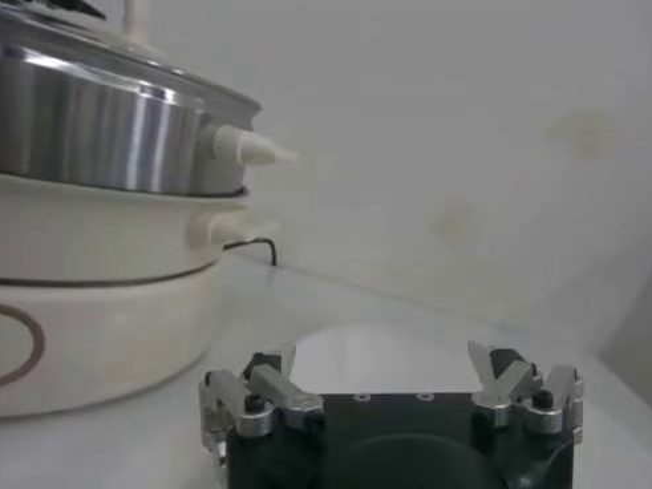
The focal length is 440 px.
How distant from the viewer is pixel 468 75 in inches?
25.46

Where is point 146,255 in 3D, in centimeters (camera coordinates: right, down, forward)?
(-10.9, 0.7, 27.8)

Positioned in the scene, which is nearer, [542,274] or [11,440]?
[11,440]

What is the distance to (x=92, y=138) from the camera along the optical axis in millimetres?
240

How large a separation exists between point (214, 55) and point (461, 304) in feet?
1.832

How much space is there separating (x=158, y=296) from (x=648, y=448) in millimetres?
466

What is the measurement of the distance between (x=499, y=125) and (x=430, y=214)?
0.170m

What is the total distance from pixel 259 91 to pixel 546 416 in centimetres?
66.4

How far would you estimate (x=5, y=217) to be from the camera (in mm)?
231

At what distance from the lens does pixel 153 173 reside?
0.265 metres

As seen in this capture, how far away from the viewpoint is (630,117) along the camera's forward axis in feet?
2.006

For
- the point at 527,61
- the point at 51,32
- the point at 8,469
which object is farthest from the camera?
the point at 527,61

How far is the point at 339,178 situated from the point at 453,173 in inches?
7.05

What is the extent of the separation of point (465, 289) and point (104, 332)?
1.795 ft

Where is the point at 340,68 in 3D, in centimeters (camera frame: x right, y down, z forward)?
(2.4, -27.2, 68.1)

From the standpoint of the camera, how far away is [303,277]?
699 mm

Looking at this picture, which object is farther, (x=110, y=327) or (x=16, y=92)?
(x=110, y=327)

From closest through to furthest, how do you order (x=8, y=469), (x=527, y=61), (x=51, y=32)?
1. (x=51, y=32)
2. (x=8, y=469)
3. (x=527, y=61)

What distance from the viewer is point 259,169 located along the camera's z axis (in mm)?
720

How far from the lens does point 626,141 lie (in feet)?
2.024

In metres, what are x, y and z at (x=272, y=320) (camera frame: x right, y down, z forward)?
(-0.060, 0.088, 0.508)

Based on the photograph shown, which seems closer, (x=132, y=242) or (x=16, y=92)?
(x=16, y=92)

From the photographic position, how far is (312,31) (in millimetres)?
682
